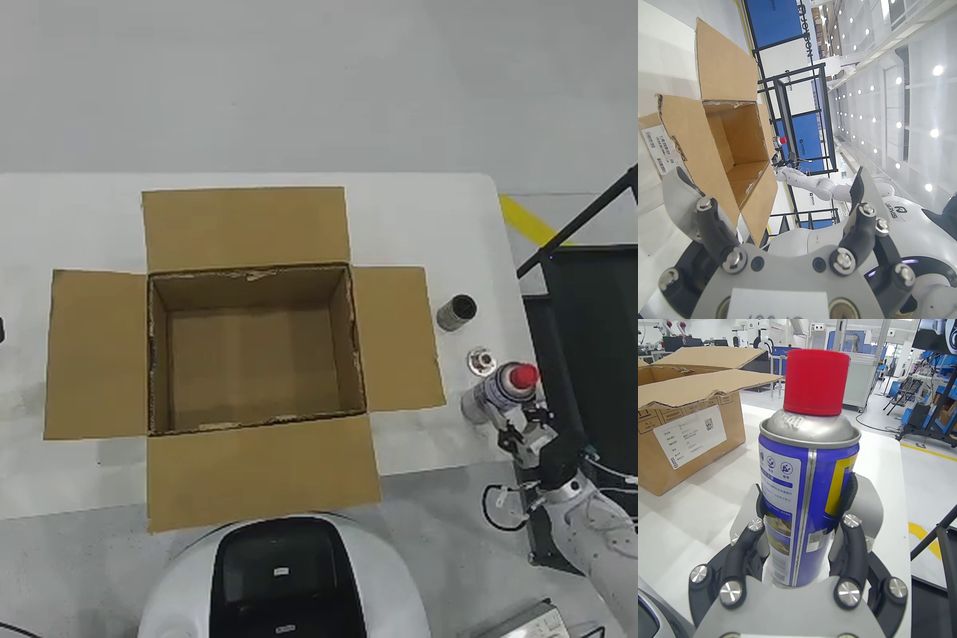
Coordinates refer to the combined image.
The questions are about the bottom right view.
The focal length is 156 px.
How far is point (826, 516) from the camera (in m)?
0.10
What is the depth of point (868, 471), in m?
0.34
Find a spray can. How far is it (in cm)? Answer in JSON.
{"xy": [807, 450], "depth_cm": 7.8}
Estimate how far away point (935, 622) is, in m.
0.59
